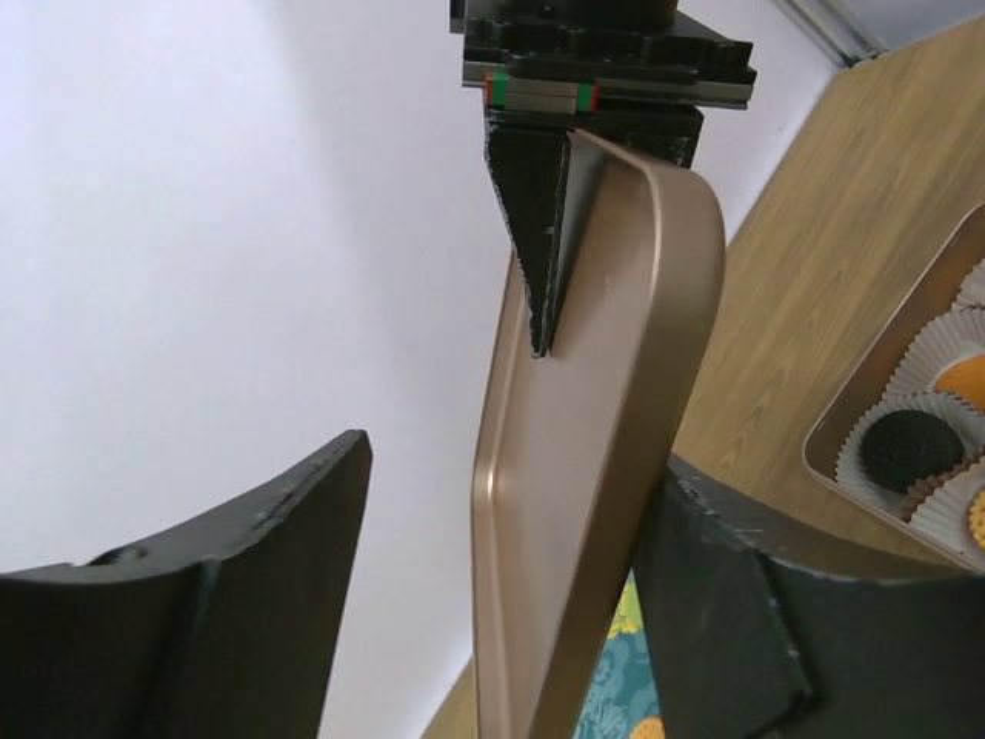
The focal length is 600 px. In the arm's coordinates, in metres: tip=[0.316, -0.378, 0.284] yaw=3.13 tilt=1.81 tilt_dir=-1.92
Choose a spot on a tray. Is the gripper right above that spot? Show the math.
Tray: pixel (579, 422)
Where the gripper would land: (573, 495)
Offset right in the picture ≈ 0.013 m
Offset up in the picture ≈ 0.015 m
Picture right, in the arm's axes = (cos(yaw), sin(yaw)) = (cos(3.13), sin(3.13)) = (-1.000, 0.012)
Picture up, in the arm's axes = (-sin(yaw), cos(yaw)) = (-0.012, -1.000)
Move = offset right * picture right + offset up * picture up = 0.013 * (-1.000, 0.012) + 0.015 * (-0.012, -1.000) = (-0.013, -0.015) m
Target = tip + move = (0.316, -0.378) + (-0.013, -0.015) = (0.303, -0.393) m
Length of the move = sqrt((-0.013)^2 + (-0.015)^2) = 0.01985 m
Lined up (within 0.02 m)? 0.01985 < 0.02, so yes
